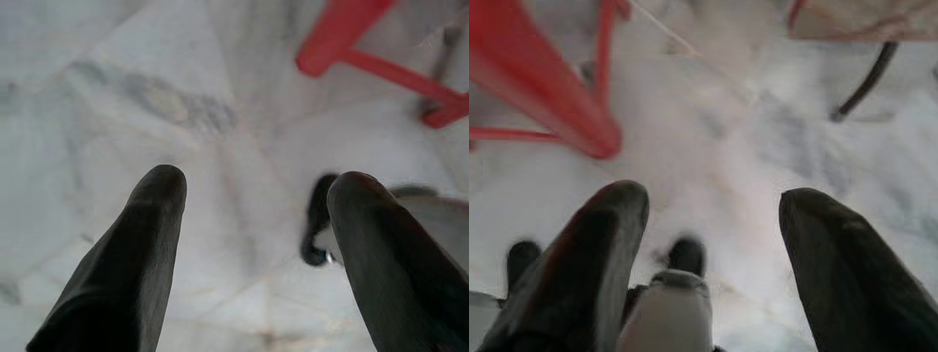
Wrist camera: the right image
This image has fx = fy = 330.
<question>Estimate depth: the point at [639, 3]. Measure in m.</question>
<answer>0.660</answer>
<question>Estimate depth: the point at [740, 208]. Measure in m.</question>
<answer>0.655</answer>
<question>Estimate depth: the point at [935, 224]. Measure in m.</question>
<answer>0.693</answer>
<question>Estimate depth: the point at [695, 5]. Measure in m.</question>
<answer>0.672</answer>
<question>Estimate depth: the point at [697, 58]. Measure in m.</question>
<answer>0.666</answer>
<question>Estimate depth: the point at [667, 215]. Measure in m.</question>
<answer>0.640</answer>
